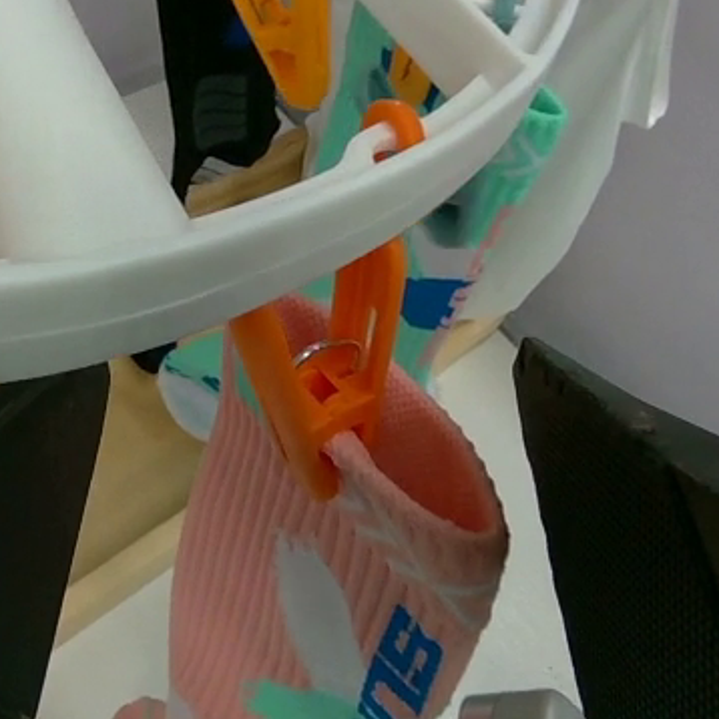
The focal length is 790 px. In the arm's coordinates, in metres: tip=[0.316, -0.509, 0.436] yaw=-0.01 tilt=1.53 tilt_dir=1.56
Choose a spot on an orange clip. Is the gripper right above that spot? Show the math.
Orange clip: pixel (338, 368)
Where the gripper would land: (302, 359)
Error right in the picture ~ 0.005 m
Error up in the picture ~ -0.007 m
Picture right, in the arm's axes = (cos(yaw), sin(yaw)) = (cos(-0.01), sin(-0.01)) = (1.000, -0.010)
Picture up, in the arm's axes = (-sin(yaw), cos(yaw)) = (0.010, 1.000)
Move = error right * picture right + error up * picture up = 0.005 * (1.000, -0.010) + (-0.007) * (0.010, 1.000) = (0.005, -0.007) m
Goal = tip + move = (0.316, -0.509) + (0.005, -0.007) = (0.321, -0.516) m
Distance to move = sqrt(0.005**2 + (-0.007)**2) = 0.009 m
Lined up (within 0.02 m)? 0.009 < 0.02, so yes
